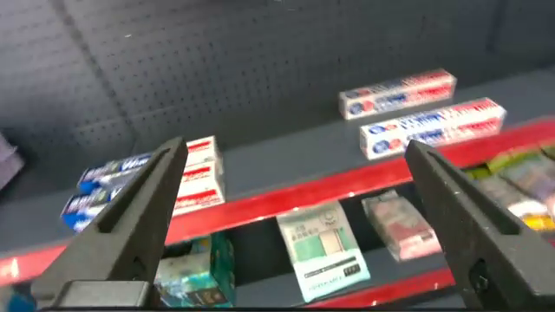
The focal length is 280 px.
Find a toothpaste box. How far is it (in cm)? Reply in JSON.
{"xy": [425, 87], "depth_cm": 51.5}
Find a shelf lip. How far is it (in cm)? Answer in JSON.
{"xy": [22, 267], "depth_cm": 42.0}
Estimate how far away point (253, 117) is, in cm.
61.1
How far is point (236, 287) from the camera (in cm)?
74.2
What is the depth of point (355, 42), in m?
0.626
